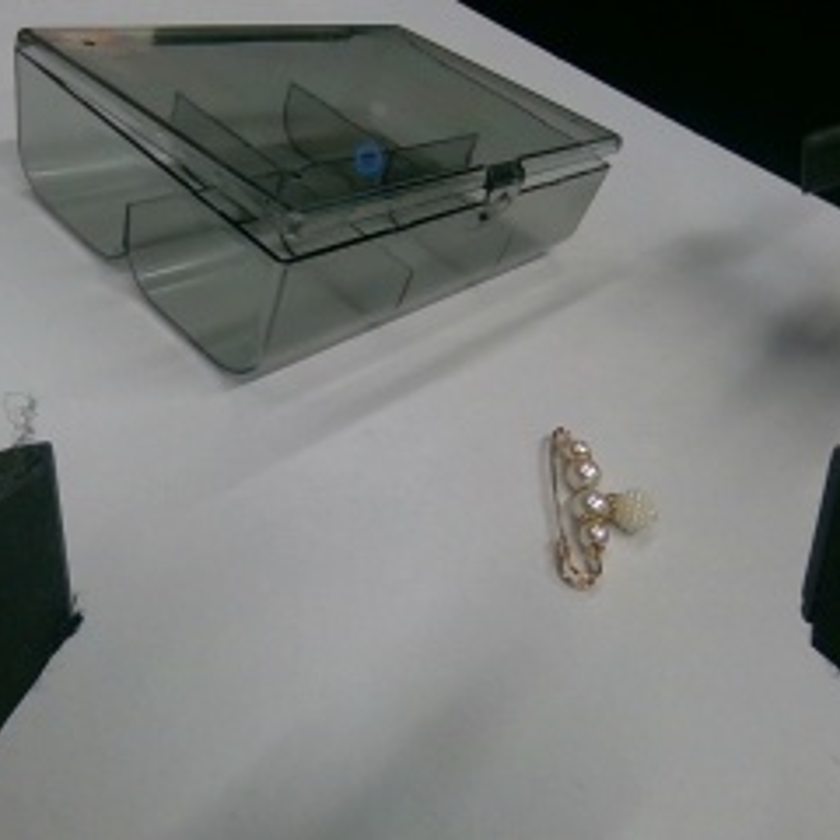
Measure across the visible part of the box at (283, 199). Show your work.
Physical span ≈ 20.9 cm
Edge pixels: (46, 204), (592, 194)
Apparent span = √((592 - 46)² + (204 - 194)²) = 546 px
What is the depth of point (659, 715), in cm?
17.8
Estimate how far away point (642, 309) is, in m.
0.32
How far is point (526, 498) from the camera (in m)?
0.22
